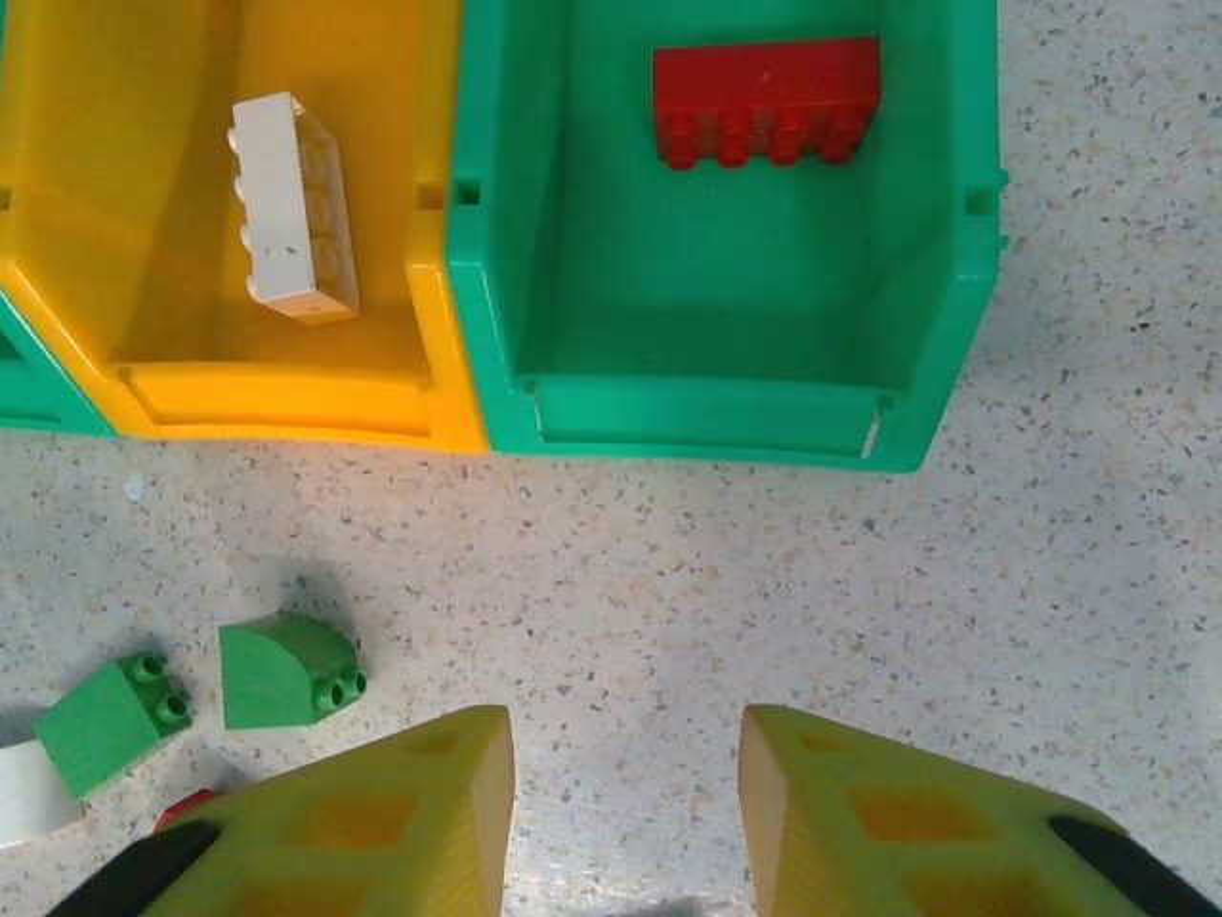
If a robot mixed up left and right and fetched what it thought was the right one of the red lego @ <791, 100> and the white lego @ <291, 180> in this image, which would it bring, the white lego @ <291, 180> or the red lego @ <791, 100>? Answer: the white lego
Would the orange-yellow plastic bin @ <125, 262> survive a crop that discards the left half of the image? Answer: no
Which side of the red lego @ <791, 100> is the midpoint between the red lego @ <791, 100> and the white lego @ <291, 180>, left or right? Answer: left
